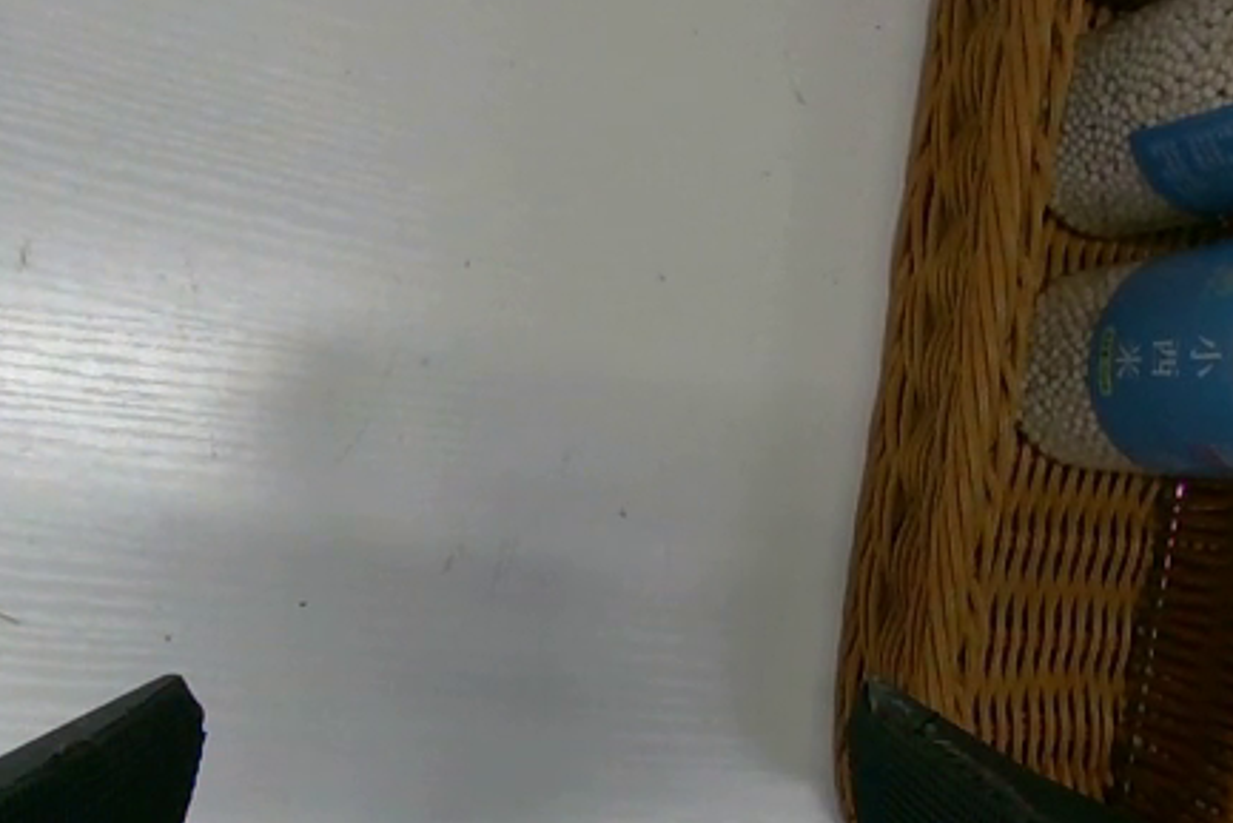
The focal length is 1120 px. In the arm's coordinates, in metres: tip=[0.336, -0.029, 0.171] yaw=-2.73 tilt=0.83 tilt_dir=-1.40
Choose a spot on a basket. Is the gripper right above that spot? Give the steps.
Basket: at (1228, 659)
Going straight down, the gripper lands at: (397, 580)
Gap right in the picture: about 0.227 m
Gap up in the picture: about -0.022 m
Picture right, in the arm's axes = (cos(yaw), sin(yaw)) = (cos(-2.73), sin(-2.73)) = (-0.916, -0.400)
Picture up, in the arm's axes = (-sin(yaw), cos(yaw)) = (0.400, -0.916)
Move = gap right * picture right + gap up * picture up = 0.227 * (-0.916, -0.400) + (-0.022) * (0.400, -0.916) = (-0.217, -0.071) m
New position = tip + move = (0.336, -0.029) + (-0.217, -0.071) = (0.119, -0.100) m
Distance to move = sqrt((-0.217)^2 + (-0.071)^2) = 0.228 m
Lined up (within 0.02 m)? 0.228 >= 0.02, so no
